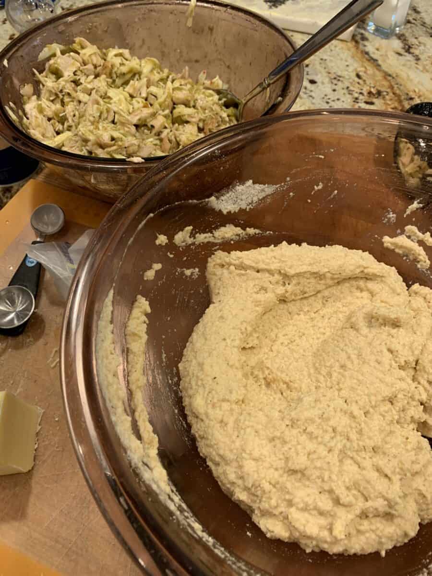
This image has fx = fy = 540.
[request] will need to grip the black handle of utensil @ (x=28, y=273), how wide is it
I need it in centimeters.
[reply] 2.0 cm
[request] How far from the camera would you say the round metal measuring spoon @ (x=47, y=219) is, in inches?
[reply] 18.7 in
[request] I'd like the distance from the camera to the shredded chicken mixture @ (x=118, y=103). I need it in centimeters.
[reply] 47.1 cm
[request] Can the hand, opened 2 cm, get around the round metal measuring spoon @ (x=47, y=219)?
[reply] No
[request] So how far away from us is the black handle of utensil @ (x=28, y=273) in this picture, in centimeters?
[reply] 44.5 cm
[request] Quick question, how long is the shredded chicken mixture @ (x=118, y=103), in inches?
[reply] 7.5 in
